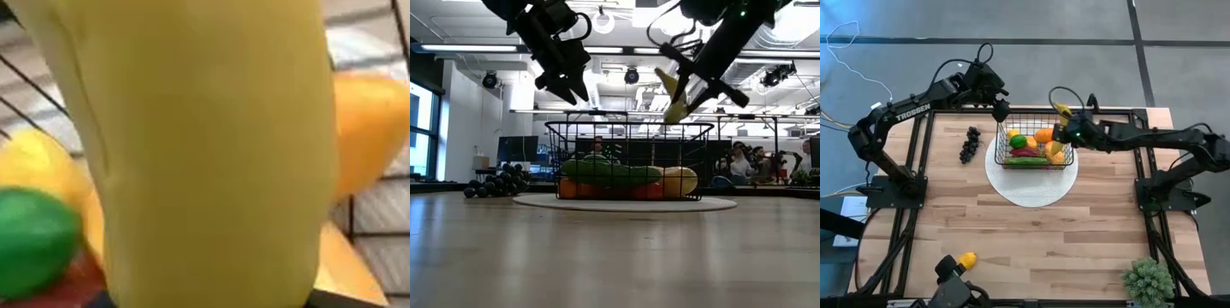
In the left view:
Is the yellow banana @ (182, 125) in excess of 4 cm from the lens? yep
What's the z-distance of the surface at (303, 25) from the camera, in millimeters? I'd say 79 mm.
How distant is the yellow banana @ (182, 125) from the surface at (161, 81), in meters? Close to 0.006 m.
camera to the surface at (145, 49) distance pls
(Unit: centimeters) That's 7.4 cm.
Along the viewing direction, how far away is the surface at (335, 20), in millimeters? The depth is 297 mm.
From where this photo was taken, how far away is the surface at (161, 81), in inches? That's 2.9 in.
